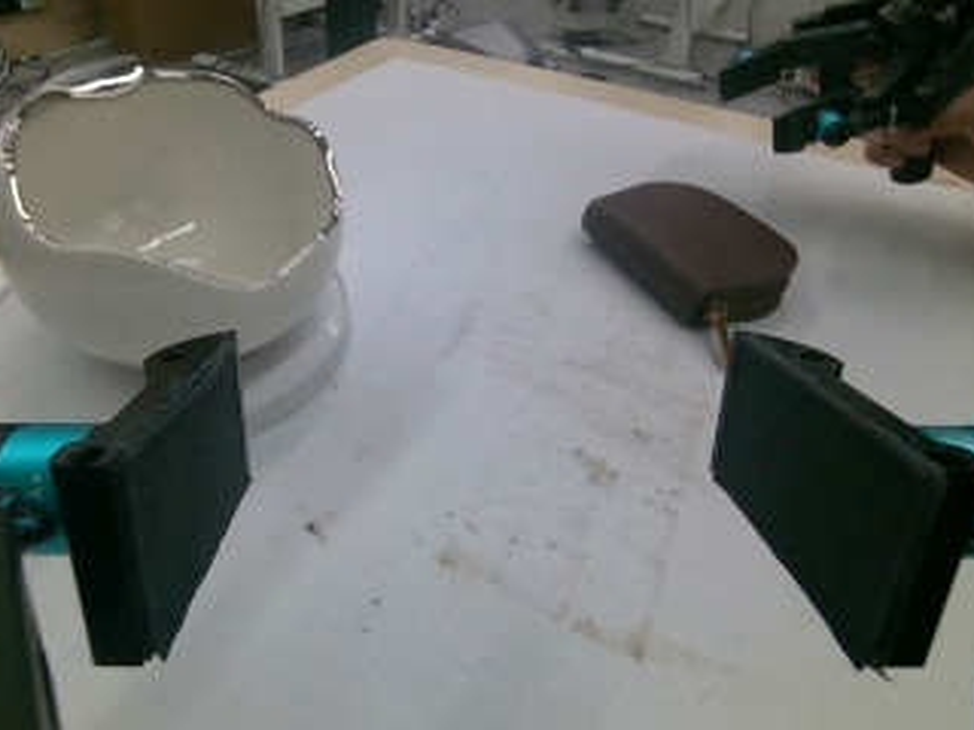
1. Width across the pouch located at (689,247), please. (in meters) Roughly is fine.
Probably around 0.11 meters.
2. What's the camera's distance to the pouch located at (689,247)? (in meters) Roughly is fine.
The camera is 0.35 meters from the pouch located at (689,247).
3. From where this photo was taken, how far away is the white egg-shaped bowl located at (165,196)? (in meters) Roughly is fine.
It's roughly 0.31 meters from the lens.
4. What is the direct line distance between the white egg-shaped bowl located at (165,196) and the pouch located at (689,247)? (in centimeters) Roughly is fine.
Approximately 27 centimeters.
